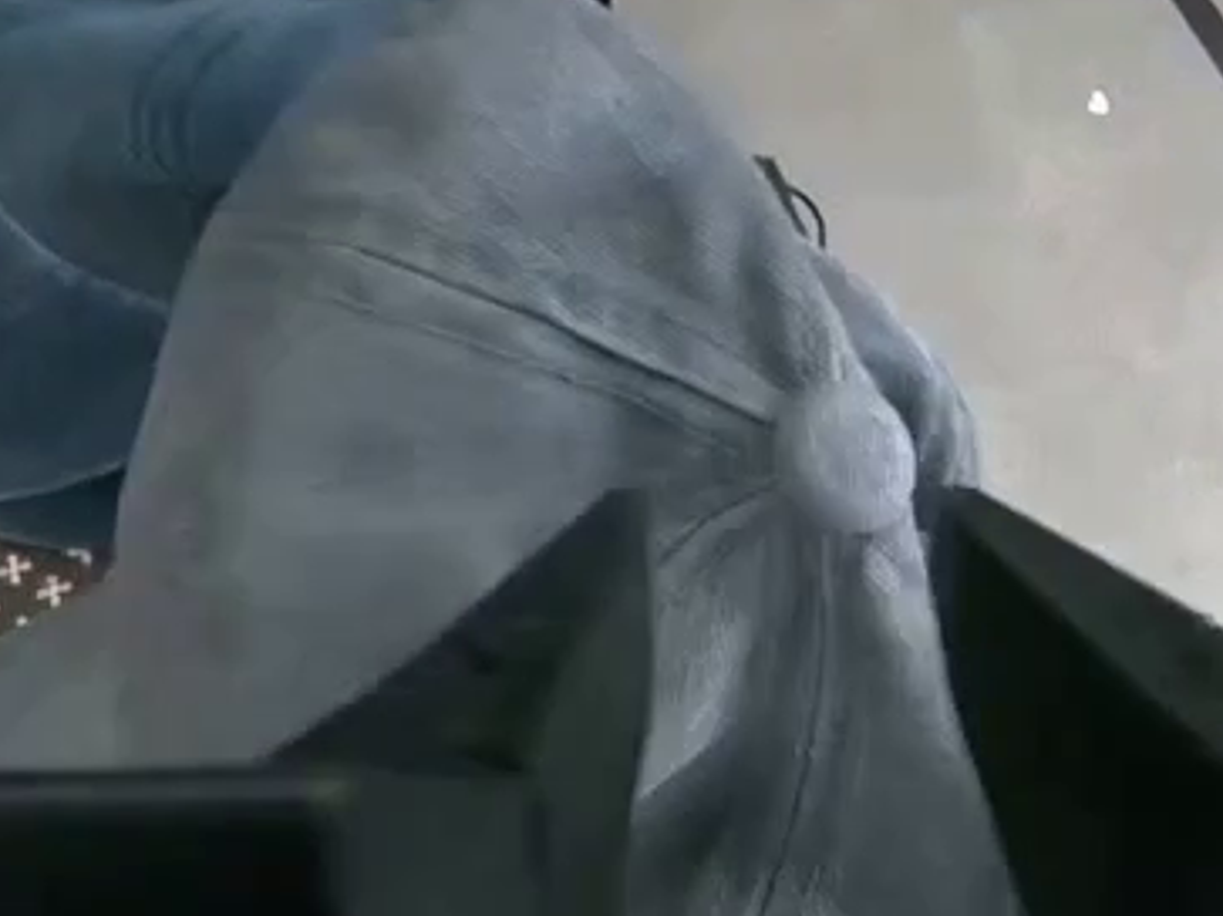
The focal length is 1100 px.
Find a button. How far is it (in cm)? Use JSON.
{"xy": [843, 452], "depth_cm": 11.9}
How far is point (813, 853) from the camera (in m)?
0.116
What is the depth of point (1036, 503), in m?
1.388
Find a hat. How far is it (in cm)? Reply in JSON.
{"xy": [517, 318], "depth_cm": 11.7}
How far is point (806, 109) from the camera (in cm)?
160.8
